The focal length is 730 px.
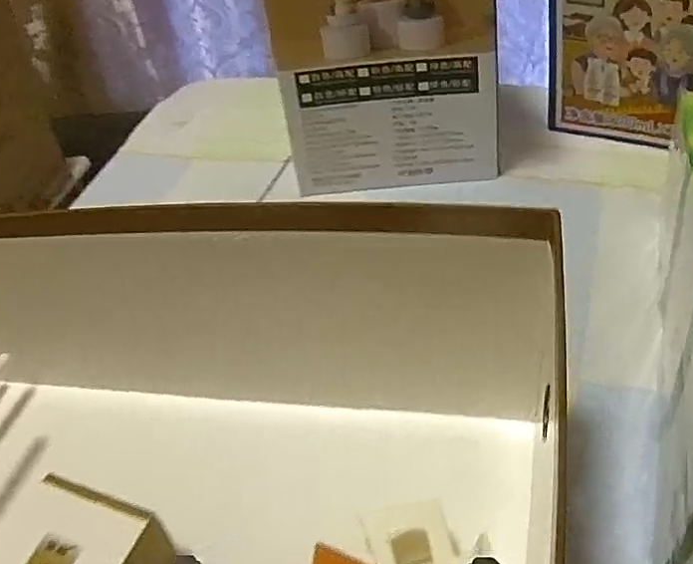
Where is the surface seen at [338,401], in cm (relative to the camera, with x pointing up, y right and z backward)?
(-5.5, -0.4, -34.5)

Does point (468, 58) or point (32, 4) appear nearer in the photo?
point (468, 58)

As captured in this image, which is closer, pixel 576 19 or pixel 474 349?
pixel 474 349

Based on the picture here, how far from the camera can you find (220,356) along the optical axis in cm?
34.0

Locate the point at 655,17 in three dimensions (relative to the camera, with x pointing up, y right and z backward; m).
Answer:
(0.179, 0.200, -0.438)

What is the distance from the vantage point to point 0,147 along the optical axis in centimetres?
107.6

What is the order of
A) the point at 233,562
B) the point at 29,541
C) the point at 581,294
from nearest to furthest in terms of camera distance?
the point at 29,541, the point at 233,562, the point at 581,294

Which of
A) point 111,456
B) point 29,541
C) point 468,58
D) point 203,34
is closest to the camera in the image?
point 29,541

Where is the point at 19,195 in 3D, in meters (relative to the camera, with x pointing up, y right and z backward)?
(0.153, -0.526, -1.124)

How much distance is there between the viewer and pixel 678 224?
1.129ft

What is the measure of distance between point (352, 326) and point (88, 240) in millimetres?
119

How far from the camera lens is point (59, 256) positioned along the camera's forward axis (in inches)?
12.42

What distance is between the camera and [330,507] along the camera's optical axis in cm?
30.9

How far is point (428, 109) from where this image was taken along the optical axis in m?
0.453

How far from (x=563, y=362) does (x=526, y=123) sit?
0.363m

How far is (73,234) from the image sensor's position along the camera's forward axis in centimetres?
30.6

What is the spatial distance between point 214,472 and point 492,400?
0.429 feet

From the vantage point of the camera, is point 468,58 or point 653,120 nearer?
point 468,58

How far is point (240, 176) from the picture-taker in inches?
20.75

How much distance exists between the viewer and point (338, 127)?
462 millimetres

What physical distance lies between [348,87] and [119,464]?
255 millimetres

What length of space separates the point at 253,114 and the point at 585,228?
0.289 metres

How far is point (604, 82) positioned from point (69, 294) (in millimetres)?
372
